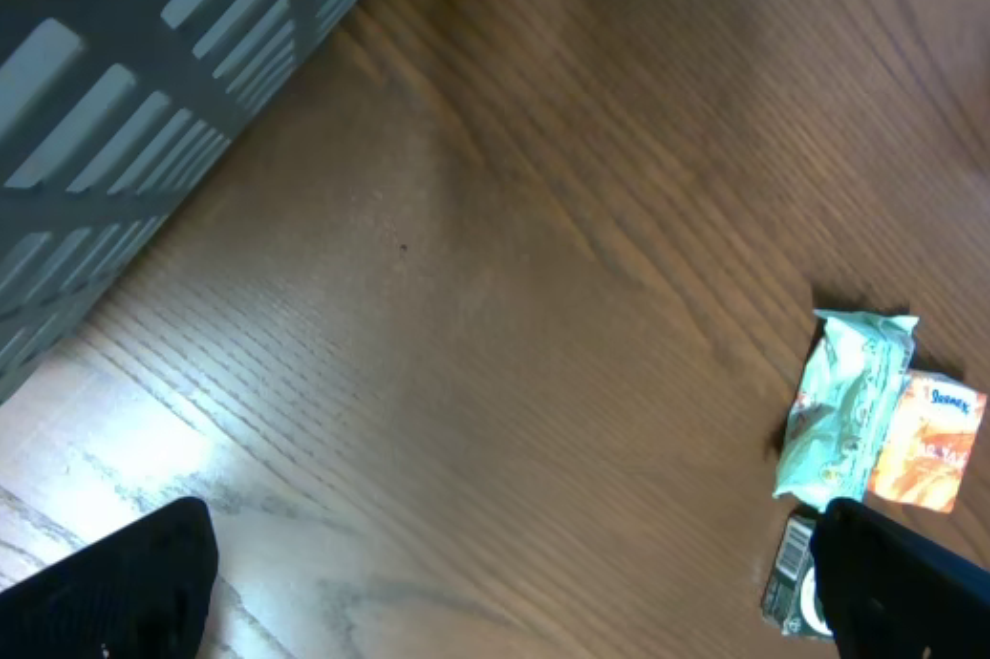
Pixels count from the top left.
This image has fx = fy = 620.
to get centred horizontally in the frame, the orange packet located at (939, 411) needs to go left.
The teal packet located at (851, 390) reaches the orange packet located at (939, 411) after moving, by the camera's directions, 60 mm to the right, 14 mm down and 17 mm forward.
